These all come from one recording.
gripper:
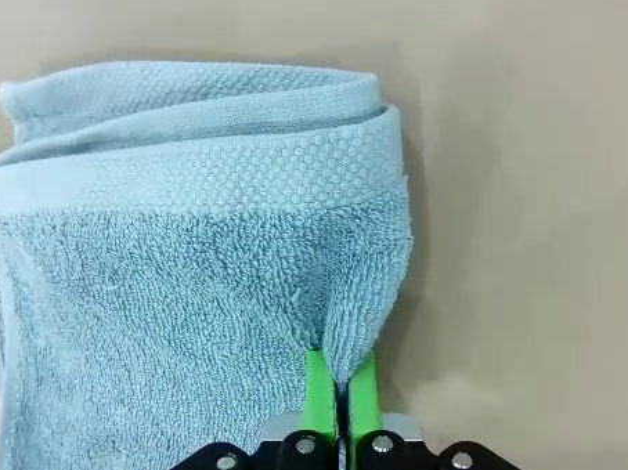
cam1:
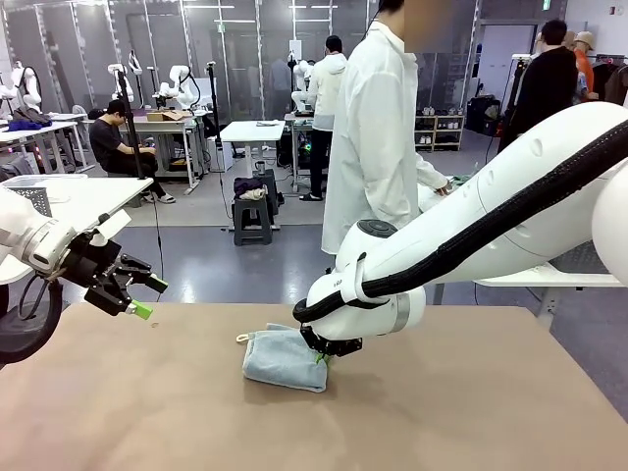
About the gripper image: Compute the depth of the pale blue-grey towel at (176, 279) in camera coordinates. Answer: About 14.7 cm.
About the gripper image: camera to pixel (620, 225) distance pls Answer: About 12.6 cm.
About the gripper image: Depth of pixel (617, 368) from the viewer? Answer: About 13.2 cm.
